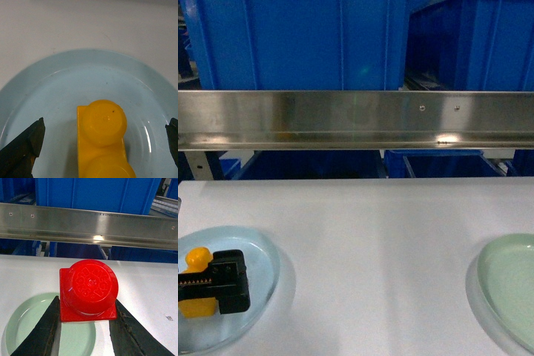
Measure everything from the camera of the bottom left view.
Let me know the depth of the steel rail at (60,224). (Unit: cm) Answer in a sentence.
The steel rail at (60,224) lies at roughly 42.4 cm from the camera.
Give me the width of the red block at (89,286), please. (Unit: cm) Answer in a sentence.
The breadth of the red block at (89,286) is about 3.2 cm.
